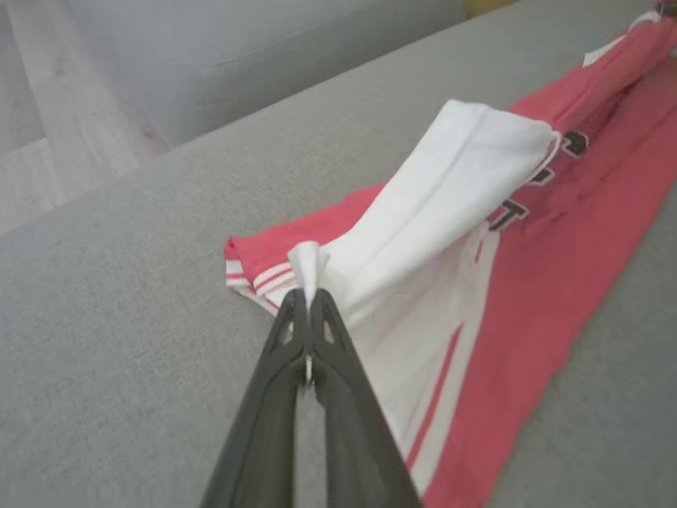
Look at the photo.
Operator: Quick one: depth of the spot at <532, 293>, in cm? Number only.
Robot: 21.7
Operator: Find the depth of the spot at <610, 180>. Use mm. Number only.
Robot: 261
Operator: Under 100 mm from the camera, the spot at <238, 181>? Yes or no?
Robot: No
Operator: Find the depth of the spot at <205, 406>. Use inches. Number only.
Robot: 7.0
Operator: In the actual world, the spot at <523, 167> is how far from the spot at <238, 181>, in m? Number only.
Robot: 0.201
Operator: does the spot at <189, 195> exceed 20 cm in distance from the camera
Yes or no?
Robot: Yes
